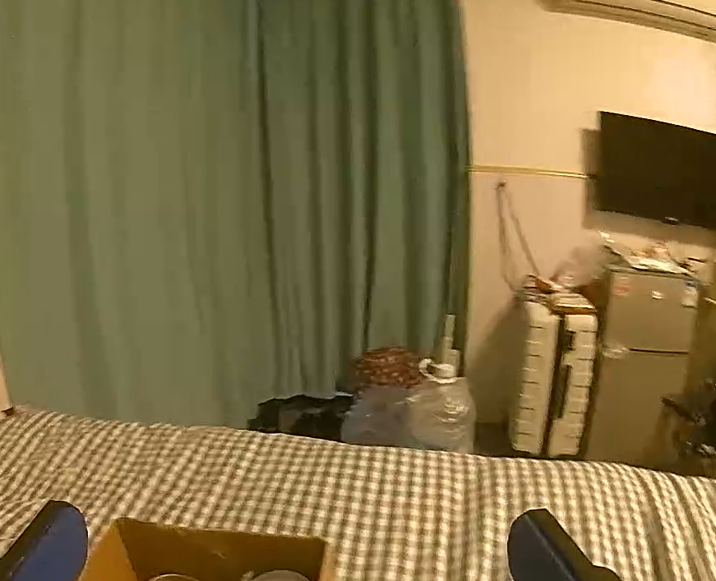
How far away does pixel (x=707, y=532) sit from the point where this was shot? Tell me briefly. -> 0.47 m.
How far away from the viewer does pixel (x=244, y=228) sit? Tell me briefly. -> Its depth is about 2.15 m.
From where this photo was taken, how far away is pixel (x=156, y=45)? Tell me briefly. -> It's roughly 1.39 m from the lens.
